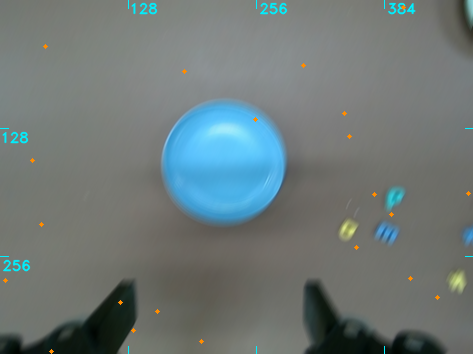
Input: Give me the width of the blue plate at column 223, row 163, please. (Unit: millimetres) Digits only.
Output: 198
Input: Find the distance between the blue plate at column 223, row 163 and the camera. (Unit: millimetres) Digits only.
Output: 479
